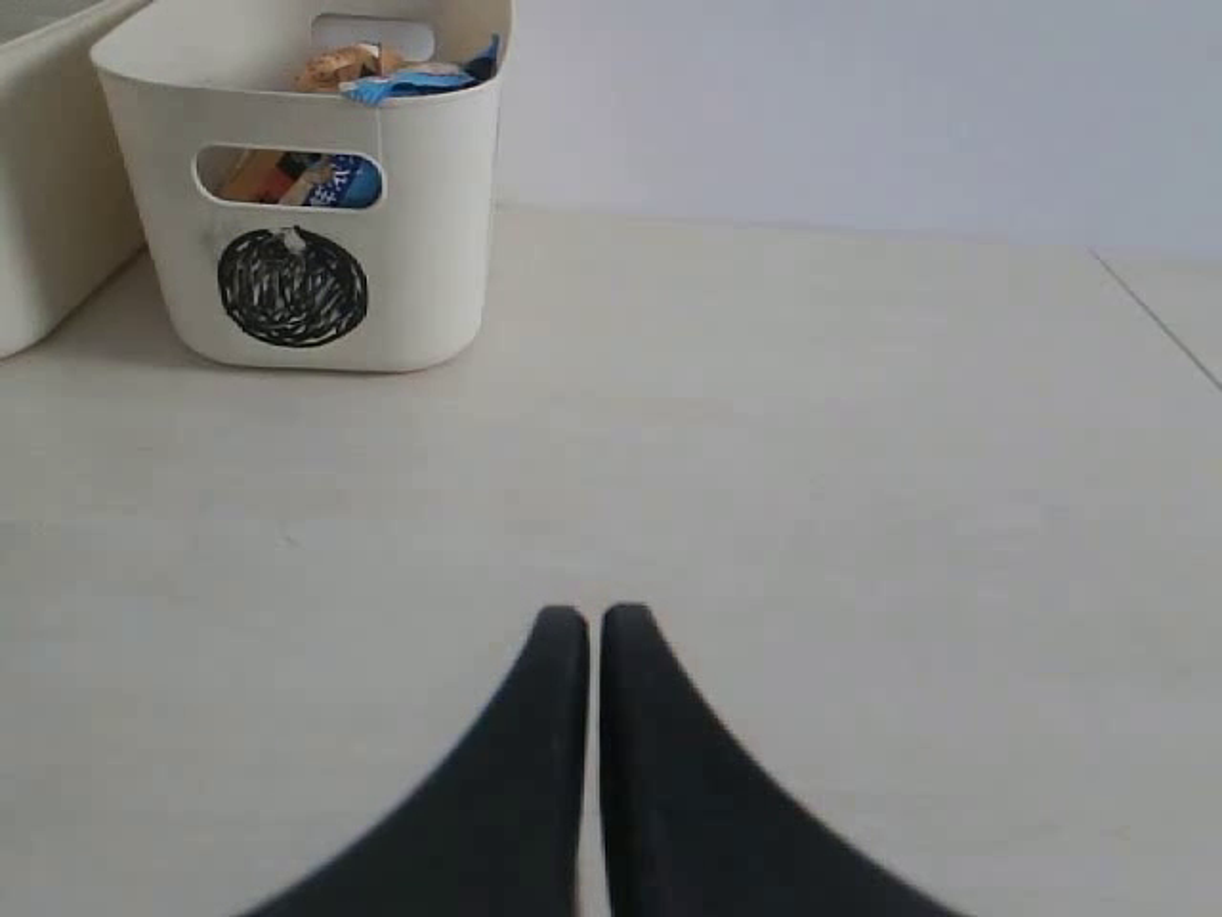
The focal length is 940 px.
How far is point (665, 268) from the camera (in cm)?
59.9
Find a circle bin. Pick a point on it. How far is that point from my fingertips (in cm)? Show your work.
Where the fingertips would meet: at (604, 668), depth ~ 12.0 cm
Circle bin: at (388, 277), depth ~ 43.8 cm
Ahead = object depth - fingertip depth = 43.8 - 12.0 = 31.8 cm
Right of the fingertips ~ -10.2 cm
Down from the fingertips ~ -9.7 cm
Distance = sqrt(ahead**2 + right**2 + down**2) = sqrt(31.8**2 + (-10.2)**2 + (-9.7)**2) = 34.8 cm
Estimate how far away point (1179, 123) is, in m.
0.610
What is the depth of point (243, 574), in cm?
36.2
